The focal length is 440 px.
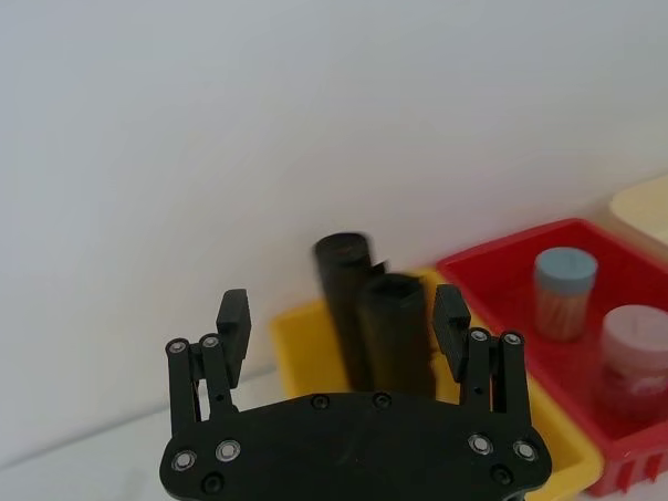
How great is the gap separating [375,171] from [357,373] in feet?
0.598

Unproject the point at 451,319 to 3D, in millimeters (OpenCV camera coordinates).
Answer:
(42, 25, 157)

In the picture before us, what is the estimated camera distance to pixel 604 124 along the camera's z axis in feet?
1.540

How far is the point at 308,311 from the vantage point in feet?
1.450

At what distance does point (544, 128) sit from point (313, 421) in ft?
1.435

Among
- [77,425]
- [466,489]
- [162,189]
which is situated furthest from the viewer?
[77,425]

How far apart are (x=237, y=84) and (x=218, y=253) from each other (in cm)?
14.6

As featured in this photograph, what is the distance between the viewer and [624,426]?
34.2cm

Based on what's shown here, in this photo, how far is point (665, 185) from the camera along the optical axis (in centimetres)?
51.0

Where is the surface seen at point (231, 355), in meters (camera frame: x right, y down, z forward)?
(-0.035, 0.036, 0.148)

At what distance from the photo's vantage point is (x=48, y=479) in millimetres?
387

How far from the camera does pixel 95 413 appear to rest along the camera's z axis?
429 millimetres

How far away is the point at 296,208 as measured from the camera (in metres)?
0.393

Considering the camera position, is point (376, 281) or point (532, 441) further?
point (376, 281)

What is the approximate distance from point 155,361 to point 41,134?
23.1 cm

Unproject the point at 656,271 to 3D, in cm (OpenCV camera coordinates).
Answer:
(29.9, 2.0, 40.4)

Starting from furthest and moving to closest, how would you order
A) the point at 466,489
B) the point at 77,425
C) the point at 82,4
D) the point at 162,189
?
the point at 77,425, the point at 162,189, the point at 82,4, the point at 466,489

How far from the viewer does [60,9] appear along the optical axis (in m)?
0.271

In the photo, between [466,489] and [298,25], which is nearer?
[466,489]

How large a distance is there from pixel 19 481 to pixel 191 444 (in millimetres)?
409

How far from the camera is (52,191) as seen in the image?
0.321m

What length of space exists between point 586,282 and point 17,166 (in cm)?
47.0

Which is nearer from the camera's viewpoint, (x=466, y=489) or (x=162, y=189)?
(x=466, y=489)
